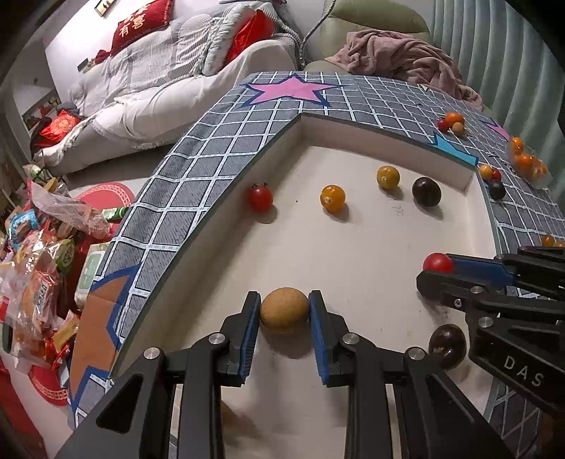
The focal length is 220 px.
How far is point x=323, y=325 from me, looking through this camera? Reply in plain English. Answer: 88 millimeters from the camera.
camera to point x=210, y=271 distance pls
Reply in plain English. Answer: It's 144 millimeters away.
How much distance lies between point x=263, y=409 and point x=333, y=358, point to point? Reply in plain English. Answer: Roughly 65 millimeters in a straight line.
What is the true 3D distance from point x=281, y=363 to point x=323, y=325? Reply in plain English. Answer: Around 46 millimeters, point to point.
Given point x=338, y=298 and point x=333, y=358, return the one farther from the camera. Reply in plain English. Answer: Point x=338, y=298 is further.
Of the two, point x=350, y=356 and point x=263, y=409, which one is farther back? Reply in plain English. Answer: It would be point x=263, y=409.
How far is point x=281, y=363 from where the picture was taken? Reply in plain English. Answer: The camera is 112 millimeters from point x=281, y=363.
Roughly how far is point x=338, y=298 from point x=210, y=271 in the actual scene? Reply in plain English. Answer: Best guess: 87 millimeters.
